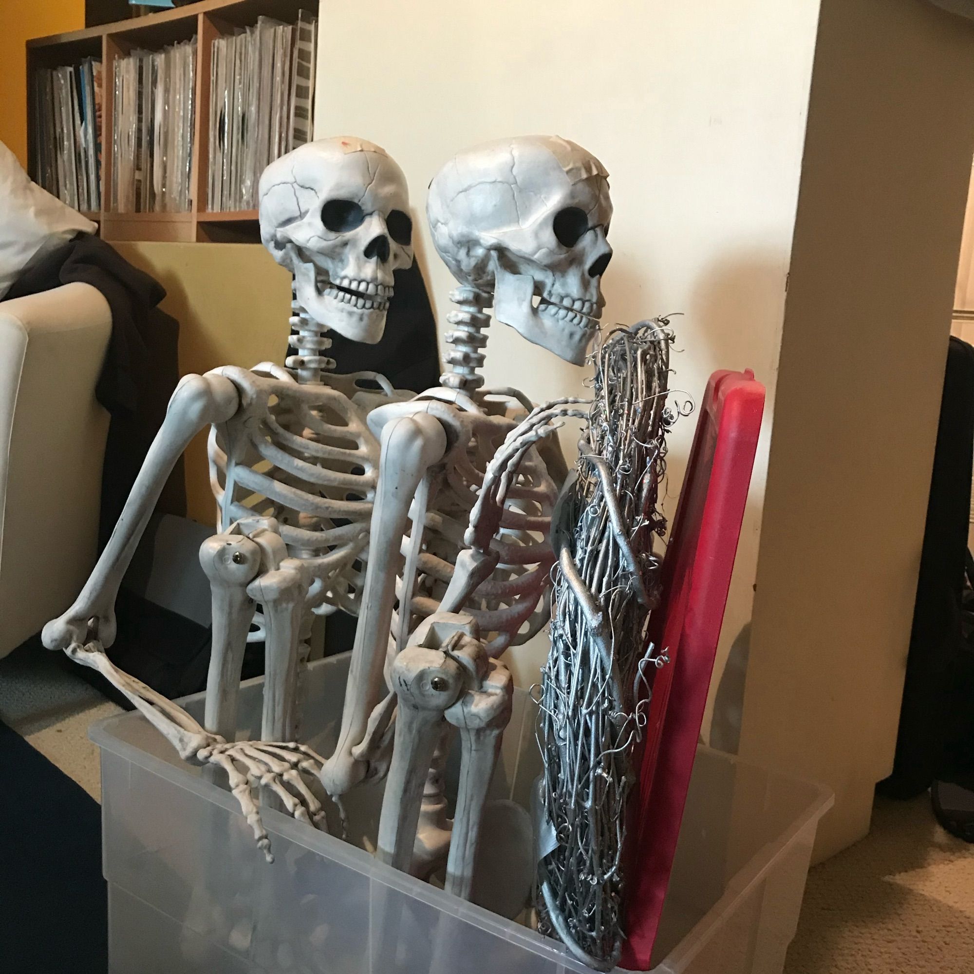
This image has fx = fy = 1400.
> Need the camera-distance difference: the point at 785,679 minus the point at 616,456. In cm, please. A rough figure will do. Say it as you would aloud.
Fifty-four centimetres.
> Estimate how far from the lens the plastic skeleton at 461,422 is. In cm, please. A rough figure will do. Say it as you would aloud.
One hundred twenty-three centimetres.
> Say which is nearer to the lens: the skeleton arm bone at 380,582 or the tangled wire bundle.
The tangled wire bundle.
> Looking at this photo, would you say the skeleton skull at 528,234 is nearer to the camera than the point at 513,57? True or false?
True.
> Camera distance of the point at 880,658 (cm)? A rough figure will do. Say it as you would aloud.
One hundred seventy-four centimetres.
